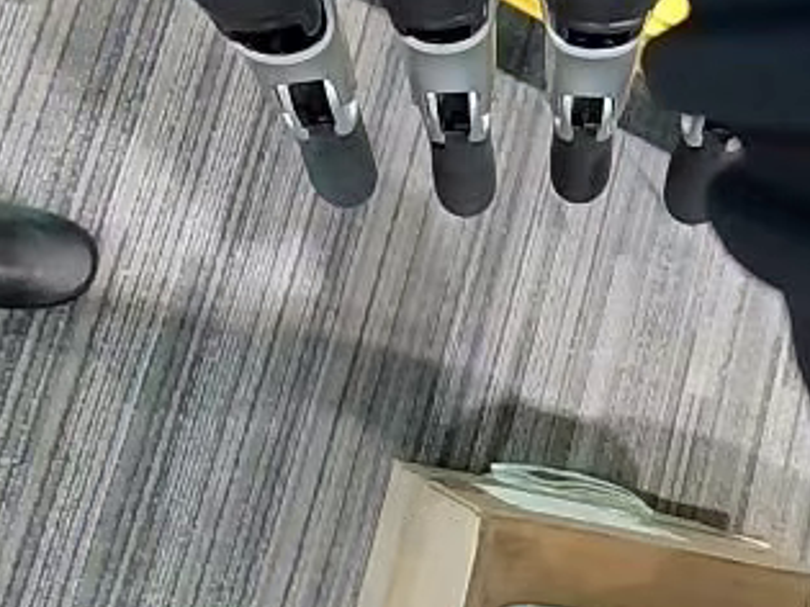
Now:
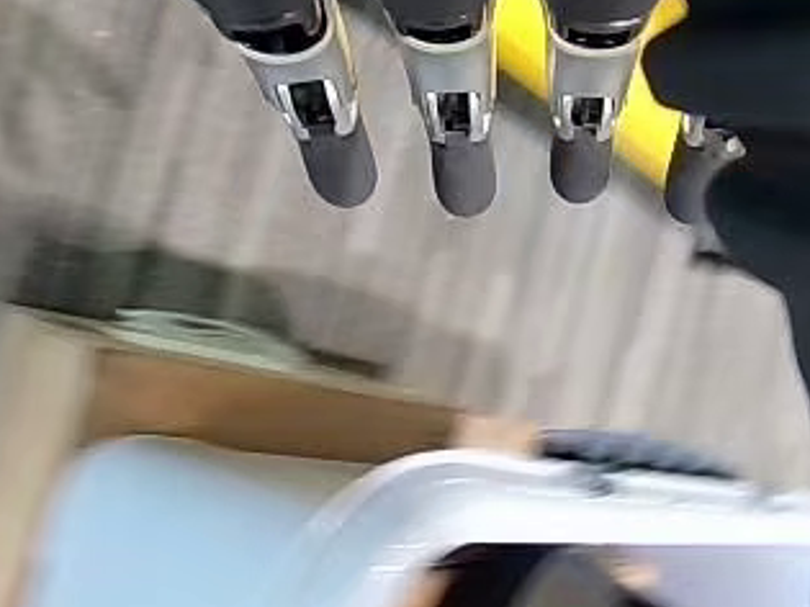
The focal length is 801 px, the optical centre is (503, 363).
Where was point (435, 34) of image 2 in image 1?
on the gripper
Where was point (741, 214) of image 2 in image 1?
on the gripper
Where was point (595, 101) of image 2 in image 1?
on the gripper
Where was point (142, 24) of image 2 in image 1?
[506, 197]
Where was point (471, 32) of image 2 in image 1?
on the gripper
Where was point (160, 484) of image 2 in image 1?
out of view
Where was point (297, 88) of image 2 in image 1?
on the gripper
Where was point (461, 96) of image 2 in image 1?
on the gripper
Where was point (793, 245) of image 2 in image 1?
on the gripper
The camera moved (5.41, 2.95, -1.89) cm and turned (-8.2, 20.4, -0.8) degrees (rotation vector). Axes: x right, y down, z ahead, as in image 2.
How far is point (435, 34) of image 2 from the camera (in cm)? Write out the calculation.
In image 1: it moves with the camera, so can't triangulate
Depth by eye ≈ 13.6 cm
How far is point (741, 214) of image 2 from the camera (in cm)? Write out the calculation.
In image 1: it moves with the camera, so can't triangulate
Depth by eye ≈ 6.6 cm
